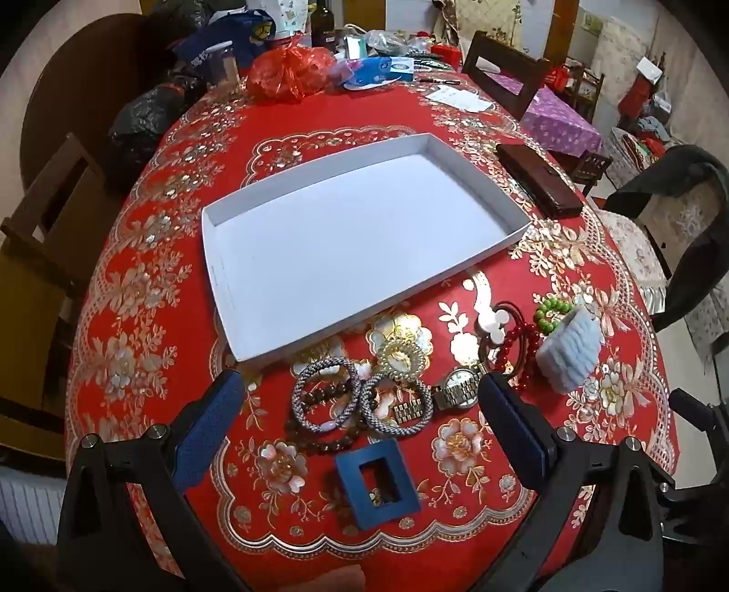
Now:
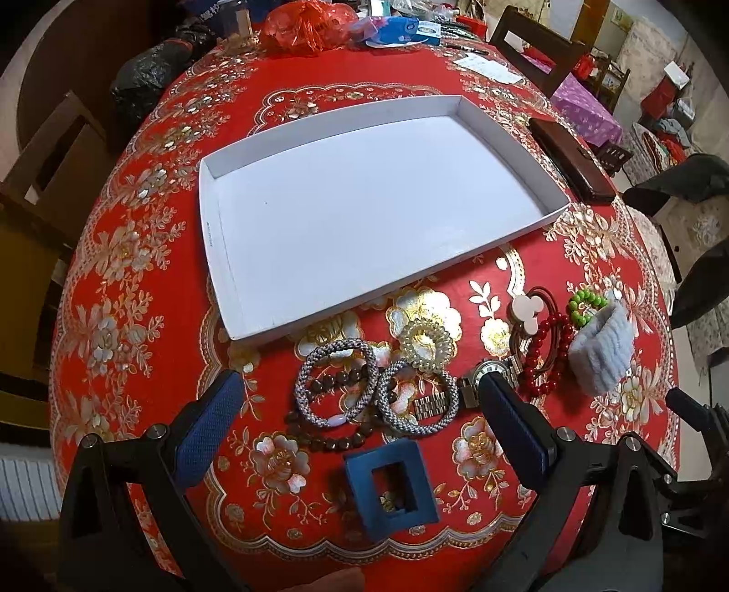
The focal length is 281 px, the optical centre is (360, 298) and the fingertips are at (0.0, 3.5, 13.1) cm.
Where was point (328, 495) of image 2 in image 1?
[324, 494]
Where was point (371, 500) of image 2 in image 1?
[361, 495]
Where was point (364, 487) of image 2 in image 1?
[354, 483]
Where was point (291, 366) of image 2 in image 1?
[288, 383]
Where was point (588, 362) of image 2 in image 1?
[554, 362]
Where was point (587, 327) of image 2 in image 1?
[554, 332]
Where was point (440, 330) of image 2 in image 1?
[413, 346]
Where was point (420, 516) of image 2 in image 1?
[405, 506]
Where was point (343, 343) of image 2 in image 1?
[329, 360]
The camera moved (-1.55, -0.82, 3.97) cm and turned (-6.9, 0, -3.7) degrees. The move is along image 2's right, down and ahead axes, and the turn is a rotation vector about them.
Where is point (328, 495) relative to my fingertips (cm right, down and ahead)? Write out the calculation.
Same point in image 1: (324, 494)
Lens distortion: noticeable, but triangulation still works here
Corrected for the turn = (324, 494) rotated by (6.9, 0, 3.7) degrees = (316, 445)
Parallax in y = 445 - 495 = -50 px
Pixels from centre = 445 - 298 = 147 px
Depth = (focal length * move down - pixels from centre * move ahead) / parallax = (281 * (-0.82) - 147 * 3.97) / (-50) = (-230.42 - 583.59) / (-50) = -814.01 / (-50) = 16.3 cm
Right of the camera ~ -2.3 cm
Down from the camera ~ 14.0 cm
Offset = (right, down, depth) - fingertips = (-2.3, 14.0, 16.3) - (0.0, 3.5, 13.1) = (-2.3, 10.5, 3.2) cm
Between the fingers? no
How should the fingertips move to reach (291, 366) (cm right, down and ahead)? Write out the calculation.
Same point in image 1: (288, 383)
Lens distortion: too large to triangulate
Depth by eye ~ 19.7 cm
Right of the camera ~ -5.0 cm
Down from the camera ~ 4.9 cm
Offset = (right, down, depth) - fingertips = (-5.0, 4.9, 19.7) - (0.0, 3.5, 13.1) = (-5.0, 1.4, 6.6) cm
Between the fingers? no
